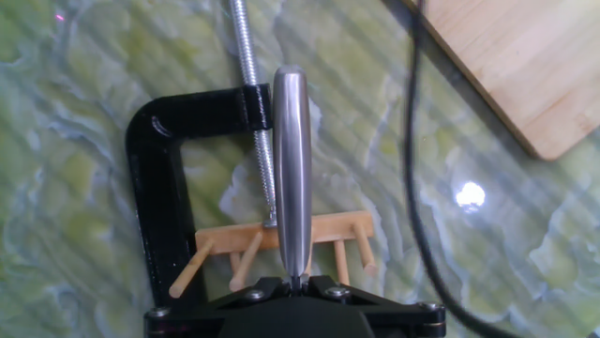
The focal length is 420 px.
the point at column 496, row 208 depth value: 370 mm
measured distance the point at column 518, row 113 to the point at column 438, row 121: 62 mm
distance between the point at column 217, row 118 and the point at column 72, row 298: 226 mm
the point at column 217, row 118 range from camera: 350 mm
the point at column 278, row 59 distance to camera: 362 mm
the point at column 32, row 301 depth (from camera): 405 mm
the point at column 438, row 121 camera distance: 362 mm
